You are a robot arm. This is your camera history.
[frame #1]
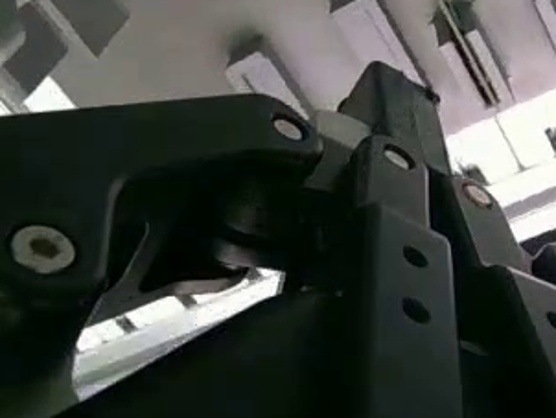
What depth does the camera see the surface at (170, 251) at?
11.0 cm
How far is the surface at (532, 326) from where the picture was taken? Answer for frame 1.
9.1 cm
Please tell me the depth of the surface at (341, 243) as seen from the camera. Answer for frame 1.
10.4 cm
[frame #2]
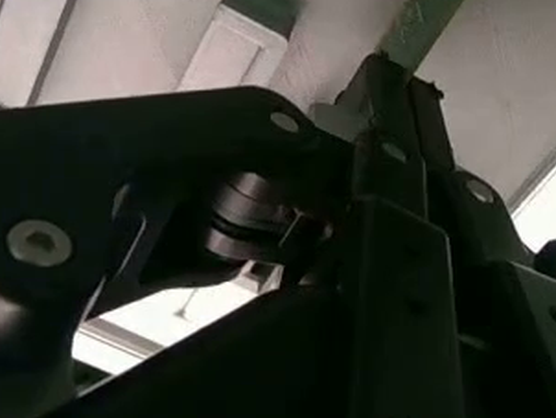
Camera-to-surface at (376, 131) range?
12.9 cm
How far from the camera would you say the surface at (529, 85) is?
17.2 cm
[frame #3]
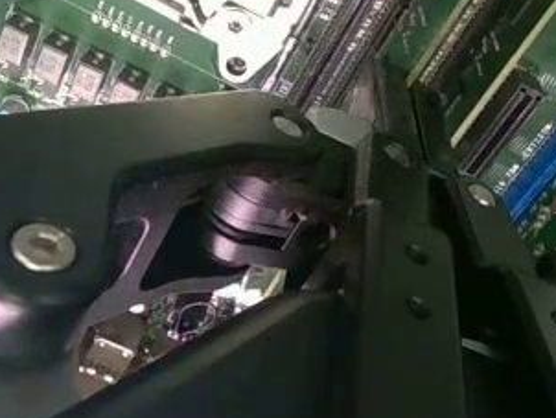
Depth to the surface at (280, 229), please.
11.8 cm
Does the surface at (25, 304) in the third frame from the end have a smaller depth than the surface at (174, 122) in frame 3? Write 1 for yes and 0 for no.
1
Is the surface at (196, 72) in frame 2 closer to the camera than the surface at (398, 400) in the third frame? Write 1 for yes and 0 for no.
0
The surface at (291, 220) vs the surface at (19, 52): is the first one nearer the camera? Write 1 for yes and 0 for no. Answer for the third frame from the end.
1
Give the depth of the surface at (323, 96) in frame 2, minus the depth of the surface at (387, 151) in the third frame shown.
4.8 cm
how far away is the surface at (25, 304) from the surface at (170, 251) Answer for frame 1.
4.0 cm
